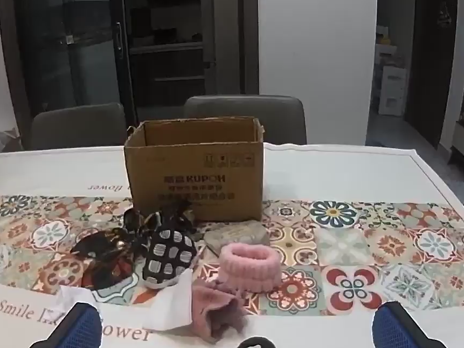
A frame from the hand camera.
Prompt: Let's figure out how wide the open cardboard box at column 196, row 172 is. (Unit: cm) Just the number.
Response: 23.0

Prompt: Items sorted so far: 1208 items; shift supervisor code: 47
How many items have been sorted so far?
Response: 1208 items

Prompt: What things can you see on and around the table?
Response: There is a cardboard box, a fluffy pink ring-shaped band, several crumpled pieces of fabric in dark, white, pinkish and beige tones, a patterned table covering, and two dark chairs behind the table.

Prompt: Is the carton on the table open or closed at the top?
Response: The carton is open at the top.

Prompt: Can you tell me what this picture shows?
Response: It shows a table with a colourful tile-patterned covering, holding a cardboard box and a scattering of soft fabric items, with dark chairs and a room behind it.

